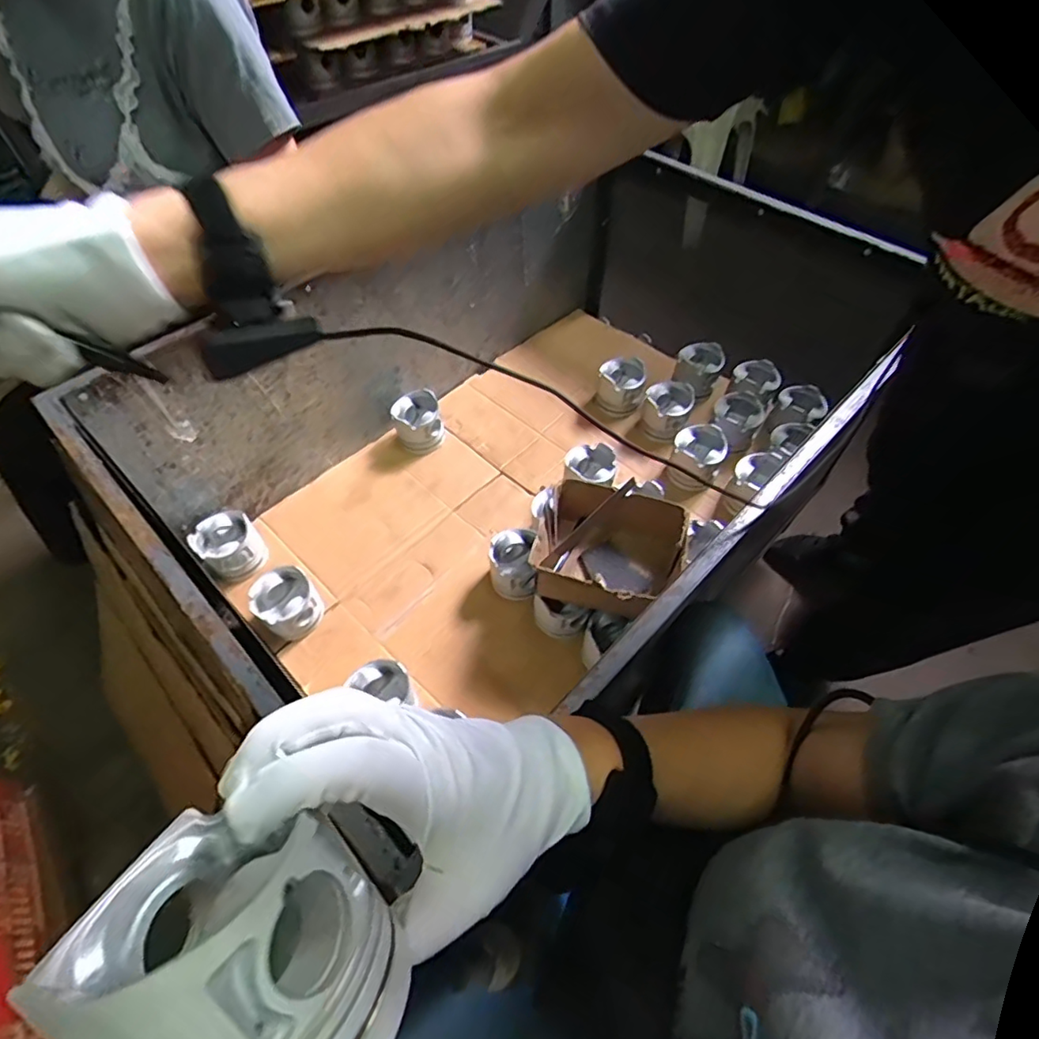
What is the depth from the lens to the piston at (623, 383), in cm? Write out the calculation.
Edges: (619, 356), (619, 418)
True span parallel to the image plane: about 12.7 cm
Apparent span = 418 - 356 = 62 px
Focal length: about 580 px
Distance from the camera = focal length * true span / apparent span = 580 * 12.7 / 62 = 118.8 cm
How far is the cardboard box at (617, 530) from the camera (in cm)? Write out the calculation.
Edges: (537, 529), (679, 564)
True span parallel to the image plane: about 22.0 cm
Apparent span = sqrt((679 - 537)^2 + (564 - 529)^2) = 146 px
Distance from the camera = focal length * true span / apparent span = 580 * 22.0 / 146 = 87.4 cm
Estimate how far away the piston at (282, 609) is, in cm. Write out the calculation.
Edges: (259, 576), (313, 630)
True span parallel to the image plane: about 12.0 cm
Apparent span = sqrt((313 - 259)^2 + (630 - 576)^2) = 76 px
Distance from the camera = focal length * true span / apparent span = 580 * 12.0 / 76 = 91.6 cm
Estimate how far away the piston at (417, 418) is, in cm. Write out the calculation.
Edges: (408, 392), (429, 453)
True span parallel to the image plane: about 12.5 cm
Apparent span = sqrt((429 - 408)^2 + (453 - 392)^2) = 65 px
Distance from the camera = focal length * true span / apparent span = 580 * 12.5 / 65 = 111.5 cm
